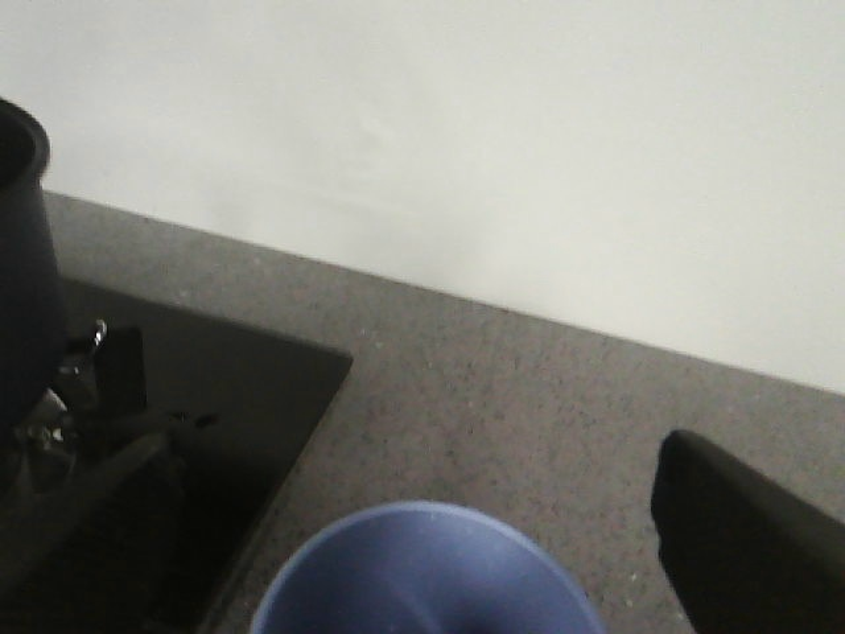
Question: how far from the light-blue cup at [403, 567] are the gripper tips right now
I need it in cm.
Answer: It measures 9.2 cm.

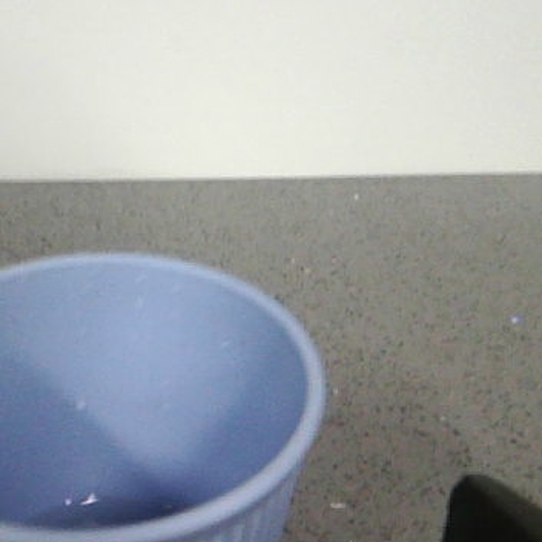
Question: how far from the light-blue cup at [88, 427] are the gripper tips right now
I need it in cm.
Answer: It measures 7.8 cm.

